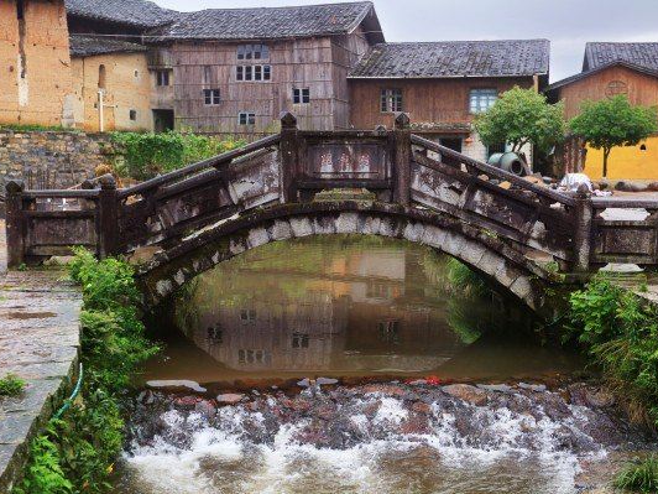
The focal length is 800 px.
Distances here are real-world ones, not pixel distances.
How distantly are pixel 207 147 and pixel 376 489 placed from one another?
88.3ft

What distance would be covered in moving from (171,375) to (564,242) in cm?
527

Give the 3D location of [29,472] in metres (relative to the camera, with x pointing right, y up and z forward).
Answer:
(-1.56, -1.17, 4.18)

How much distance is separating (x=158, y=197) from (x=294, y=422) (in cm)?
363

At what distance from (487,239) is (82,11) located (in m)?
33.5

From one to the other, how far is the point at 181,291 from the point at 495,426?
252 inches

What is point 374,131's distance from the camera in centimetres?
1054

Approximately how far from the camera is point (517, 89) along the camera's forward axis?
1293 inches

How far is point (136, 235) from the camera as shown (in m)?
10.3

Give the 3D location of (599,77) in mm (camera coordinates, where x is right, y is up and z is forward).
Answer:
(12089, 7580, 35775)

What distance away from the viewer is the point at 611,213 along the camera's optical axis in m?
20.5

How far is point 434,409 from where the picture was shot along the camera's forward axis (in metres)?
8.57

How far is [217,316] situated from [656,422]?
24.8 ft

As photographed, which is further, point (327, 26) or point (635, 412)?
point (327, 26)

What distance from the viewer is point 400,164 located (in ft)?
34.4

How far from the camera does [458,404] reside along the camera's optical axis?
8.65 meters

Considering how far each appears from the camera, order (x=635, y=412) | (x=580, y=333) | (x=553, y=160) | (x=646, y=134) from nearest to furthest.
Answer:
(x=635, y=412) < (x=580, y=333) < (x=646, y=134) < (x=553, y=160)

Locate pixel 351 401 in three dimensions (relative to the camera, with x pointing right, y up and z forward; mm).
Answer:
(249, -1684, 8718)

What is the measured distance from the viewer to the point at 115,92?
39.1 metres

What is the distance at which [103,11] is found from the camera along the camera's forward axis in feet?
132

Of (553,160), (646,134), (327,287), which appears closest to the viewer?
(327,287)

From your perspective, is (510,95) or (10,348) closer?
(10,348)

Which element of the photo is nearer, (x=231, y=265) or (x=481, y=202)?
(x=481, y=202)
